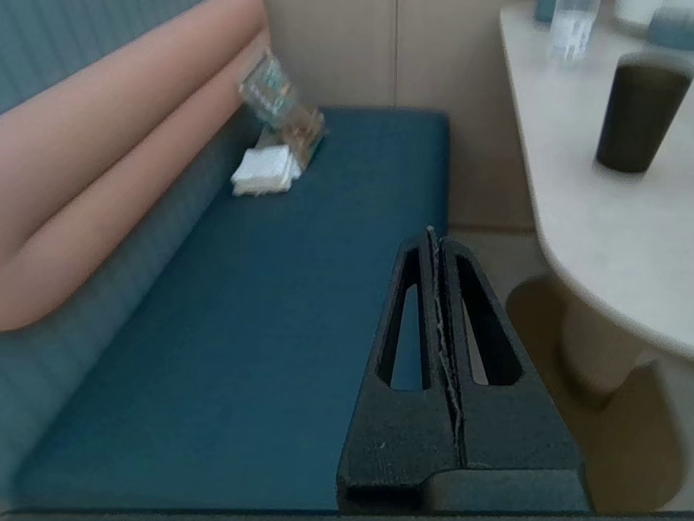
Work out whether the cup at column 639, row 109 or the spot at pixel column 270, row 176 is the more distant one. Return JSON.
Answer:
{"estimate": "spot at pixel column 270, row 176"}
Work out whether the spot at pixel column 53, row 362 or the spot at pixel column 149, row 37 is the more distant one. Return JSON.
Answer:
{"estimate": "spot at pixel column 149, row 37"}
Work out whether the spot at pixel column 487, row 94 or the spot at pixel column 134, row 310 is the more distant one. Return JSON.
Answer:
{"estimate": "spot at pixel column 487, row 94"}
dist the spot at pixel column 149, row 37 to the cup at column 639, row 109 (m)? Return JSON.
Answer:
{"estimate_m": 0.701}
